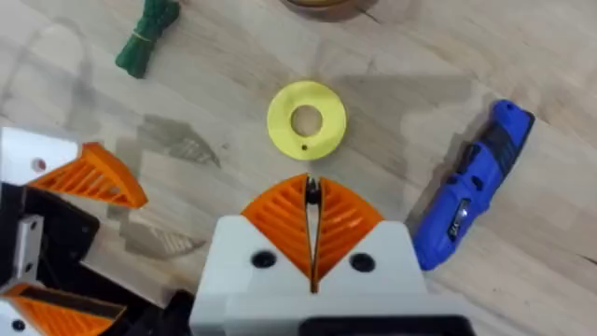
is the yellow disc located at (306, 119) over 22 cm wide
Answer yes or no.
No.
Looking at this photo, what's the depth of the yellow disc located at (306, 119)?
393 mm.
